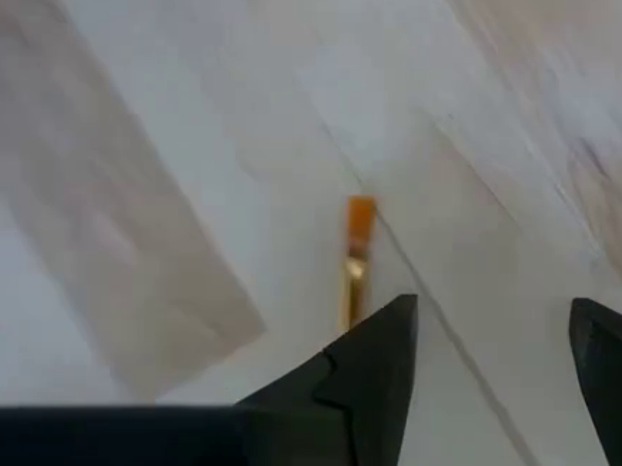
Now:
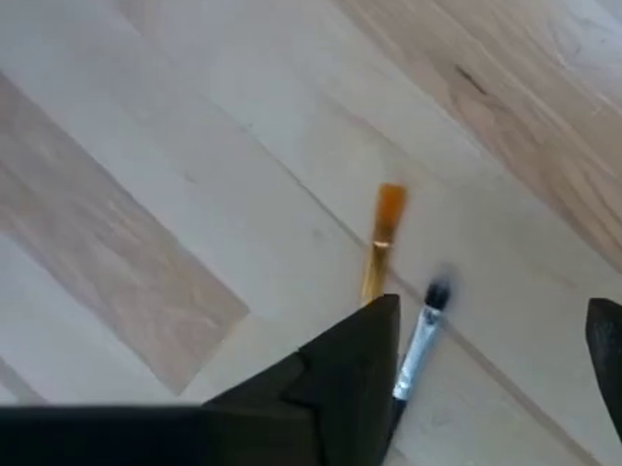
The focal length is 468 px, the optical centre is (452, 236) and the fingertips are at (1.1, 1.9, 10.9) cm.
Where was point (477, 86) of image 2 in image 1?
[599, 166]
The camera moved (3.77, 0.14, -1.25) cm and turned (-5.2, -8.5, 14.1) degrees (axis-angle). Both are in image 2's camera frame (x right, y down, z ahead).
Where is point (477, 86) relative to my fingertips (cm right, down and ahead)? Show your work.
Same point in image 1: (599, 166)
Lens distortion: small
Corrected for the turn = (599, 166) rotated by (5.2, 8.5, -14.1) degrees = (654, 71)
Parallax in x = 654 - 477 = 177 px
Pixels from centre = 654 - 452 = 202 px
Depth = (focal length * move right - pixels from centre * move ahead) / parallax = (468 * 3.77 - 202 * (-1.25)) / 177 = (1764.36 - (-252.5)) / 177 = 2016.86 / 177 = 11.4 cm
Right of the camera = (x - centre x) * depth / focal length = (477 - 452) * 11.4 / 468 = 0.6 cm
Down from the camera = (y - centre y) * depth / focal length = (86 - 236) * 11.4 / 468 = -3.7 cm
Offset = (right, down, depth) - fingertips = (0.6, -3.7, 11.4) - (1.1, 1.9, 10.9) = (-0.5, -5.6, 0.5) cm
Is that point where the fingertips would close? no
